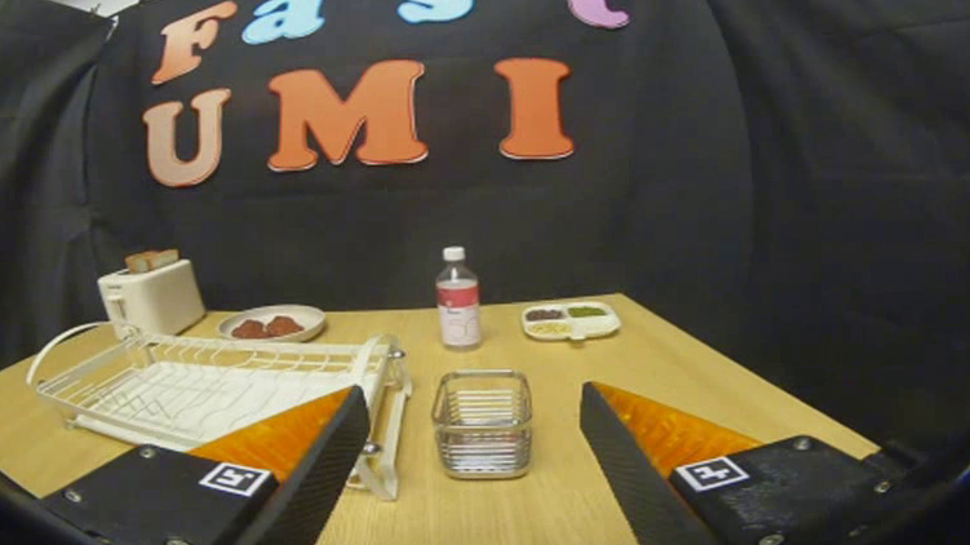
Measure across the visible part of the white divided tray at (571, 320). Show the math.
Actual size ≈ 16.1 cm
Opposite edges: (522, 322), (620, 322)
Size in pixels = 620 − 522 = 98 px
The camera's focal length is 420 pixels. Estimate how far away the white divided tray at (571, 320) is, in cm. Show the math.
Depth = focal length × actual size ÷ size in pixels = 420 × 16.1 ÷ 98 = 69.0 cm
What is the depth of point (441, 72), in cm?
81.6
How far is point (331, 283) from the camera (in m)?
0.867
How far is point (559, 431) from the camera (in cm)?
37.9
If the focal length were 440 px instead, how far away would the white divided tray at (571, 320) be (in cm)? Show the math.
Depth = focal length × actual size ÷ size in pixels = 440 × 16.1 ÷ 98 = 72.3 cm
